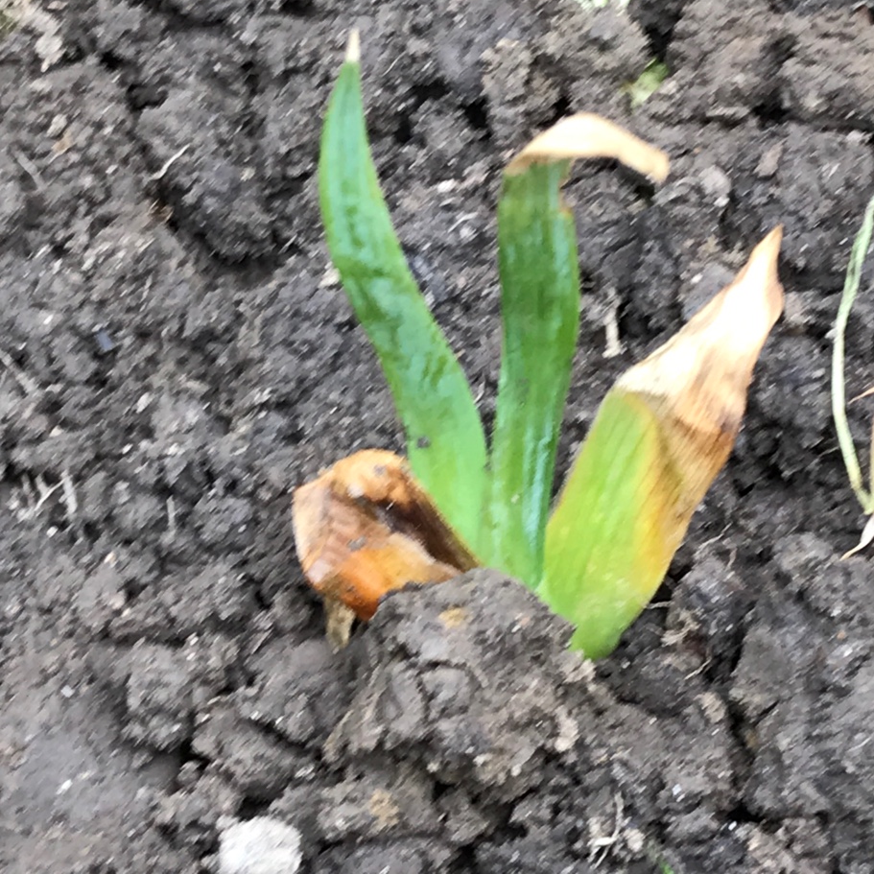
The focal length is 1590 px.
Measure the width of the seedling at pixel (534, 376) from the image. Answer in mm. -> 104mm
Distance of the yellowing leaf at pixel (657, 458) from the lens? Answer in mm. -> 332mm.
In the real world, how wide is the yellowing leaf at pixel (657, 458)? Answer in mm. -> roughly 27mm
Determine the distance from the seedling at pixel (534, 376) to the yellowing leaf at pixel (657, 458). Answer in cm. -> About 3.1cm apart.
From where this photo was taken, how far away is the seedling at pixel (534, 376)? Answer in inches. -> 13.3in.
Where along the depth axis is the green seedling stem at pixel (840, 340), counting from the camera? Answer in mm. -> About 377mm.
